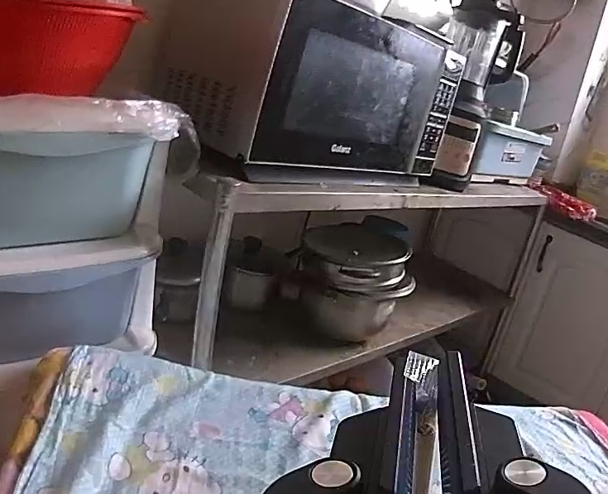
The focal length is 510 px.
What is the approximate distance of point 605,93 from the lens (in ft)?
5.72

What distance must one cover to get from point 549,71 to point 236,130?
57.01 inches

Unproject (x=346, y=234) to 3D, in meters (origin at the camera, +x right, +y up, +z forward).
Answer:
(0.093, 0.028, 1.127)

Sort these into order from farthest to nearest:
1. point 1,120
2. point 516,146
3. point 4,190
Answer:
point 516,146
point 4,190
point 1,120

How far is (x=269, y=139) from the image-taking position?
705 millimetres

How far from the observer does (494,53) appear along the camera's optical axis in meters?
1.04

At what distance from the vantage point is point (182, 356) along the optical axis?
89.1cm

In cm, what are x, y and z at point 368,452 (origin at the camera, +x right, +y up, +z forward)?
(1.0, -3.7, 8.6)

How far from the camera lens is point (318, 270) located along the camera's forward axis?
3.344 ft

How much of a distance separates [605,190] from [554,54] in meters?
0.55

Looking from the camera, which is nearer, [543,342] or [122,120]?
[122,120]

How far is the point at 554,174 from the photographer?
1.71m

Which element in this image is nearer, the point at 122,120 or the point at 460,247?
the point at 122,120

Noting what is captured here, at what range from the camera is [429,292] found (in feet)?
4.75

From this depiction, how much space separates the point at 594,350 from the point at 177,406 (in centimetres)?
134.7

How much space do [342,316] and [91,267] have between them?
1.845ft

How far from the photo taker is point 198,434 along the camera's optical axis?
1.735ft

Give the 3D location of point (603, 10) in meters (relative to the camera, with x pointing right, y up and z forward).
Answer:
(1.043, 0.889, 1.484)

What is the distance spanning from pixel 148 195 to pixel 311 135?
25.7cm

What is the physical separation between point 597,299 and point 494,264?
1.206ft

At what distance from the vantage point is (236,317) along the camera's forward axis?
3.473ft

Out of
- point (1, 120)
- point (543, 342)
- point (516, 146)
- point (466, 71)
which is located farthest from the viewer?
point (543, 342)

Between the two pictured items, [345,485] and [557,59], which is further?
[557,59]
